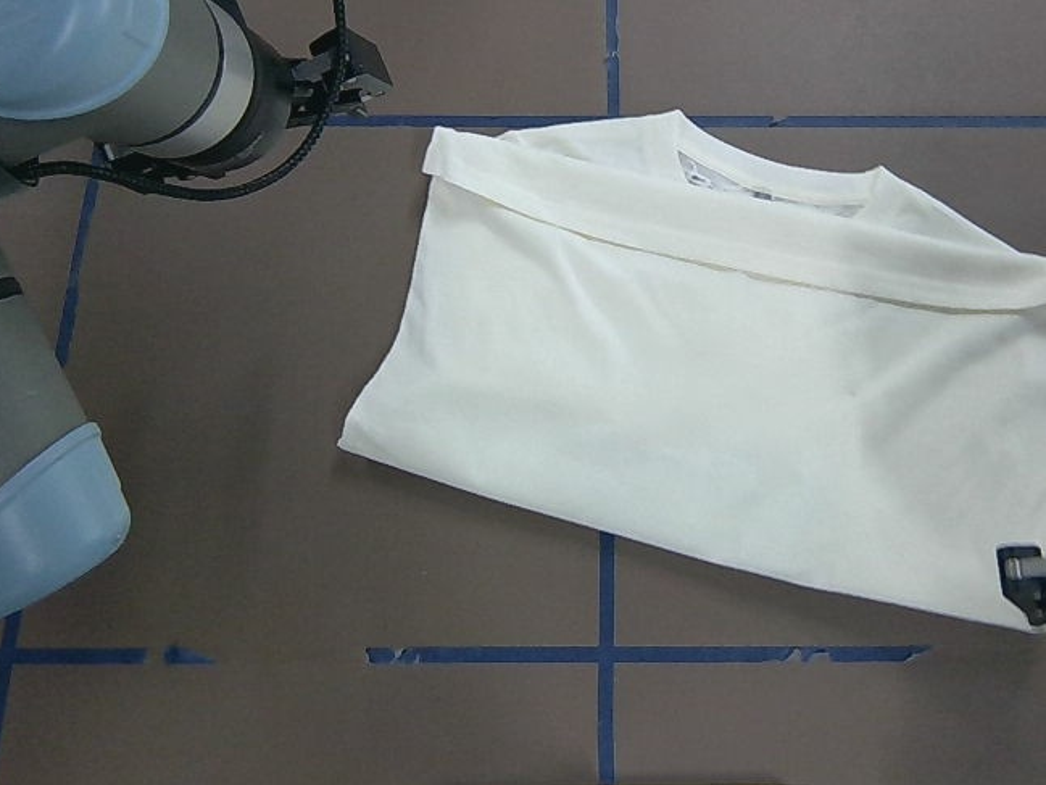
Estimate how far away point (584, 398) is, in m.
0.793
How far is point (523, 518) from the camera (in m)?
0.789
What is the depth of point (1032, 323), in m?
0.823
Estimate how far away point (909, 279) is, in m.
0.846
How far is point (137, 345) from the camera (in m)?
0.827
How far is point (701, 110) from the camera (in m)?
0.902
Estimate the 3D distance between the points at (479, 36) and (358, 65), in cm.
35.8
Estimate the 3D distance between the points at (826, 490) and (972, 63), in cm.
38.2
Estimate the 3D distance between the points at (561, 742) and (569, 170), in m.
0.409
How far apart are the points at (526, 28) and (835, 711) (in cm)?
56.9
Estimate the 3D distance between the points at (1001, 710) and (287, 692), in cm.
47.2
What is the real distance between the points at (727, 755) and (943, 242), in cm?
39.3
